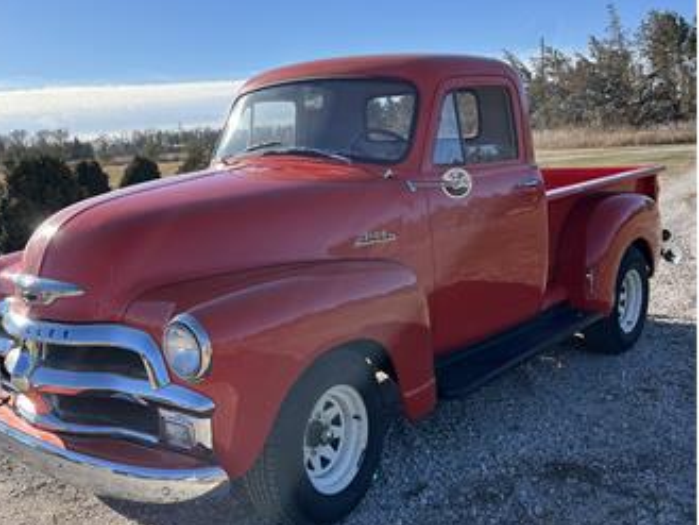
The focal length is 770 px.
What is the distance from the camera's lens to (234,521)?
313 cm

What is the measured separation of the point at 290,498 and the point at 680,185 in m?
3.27

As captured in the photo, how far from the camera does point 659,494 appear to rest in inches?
126

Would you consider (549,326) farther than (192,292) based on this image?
Yes

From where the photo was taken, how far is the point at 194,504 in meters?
3.30

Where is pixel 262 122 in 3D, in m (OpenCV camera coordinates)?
(-0.45, -0.72, 3.95)

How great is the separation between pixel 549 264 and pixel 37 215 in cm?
553

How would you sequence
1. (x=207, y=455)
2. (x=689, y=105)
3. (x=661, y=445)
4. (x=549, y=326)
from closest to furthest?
1. (x=207, y=455)
2. (x=689, y=105)
3. (x=661, y=445)
4. (x=549, y=326)

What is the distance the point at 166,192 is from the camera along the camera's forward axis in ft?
10.5

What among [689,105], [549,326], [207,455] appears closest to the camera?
[207,455]

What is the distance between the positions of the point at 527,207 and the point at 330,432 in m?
1.86

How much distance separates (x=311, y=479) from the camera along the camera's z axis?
294cm

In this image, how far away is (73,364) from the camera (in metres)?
2.75

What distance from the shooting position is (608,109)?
4363 mm

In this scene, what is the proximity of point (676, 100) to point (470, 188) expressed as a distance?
987mm

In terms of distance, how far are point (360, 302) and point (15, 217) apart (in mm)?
6103

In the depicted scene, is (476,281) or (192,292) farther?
(476,281)

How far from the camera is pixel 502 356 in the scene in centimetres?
393

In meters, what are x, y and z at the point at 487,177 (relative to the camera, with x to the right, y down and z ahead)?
(0.71, -0.43, 3.99)

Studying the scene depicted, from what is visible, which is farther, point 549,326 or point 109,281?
point 549,326

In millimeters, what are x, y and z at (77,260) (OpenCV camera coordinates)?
(-1022, -8, 2837)

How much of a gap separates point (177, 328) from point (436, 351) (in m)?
1.59

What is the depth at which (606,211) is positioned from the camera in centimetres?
498
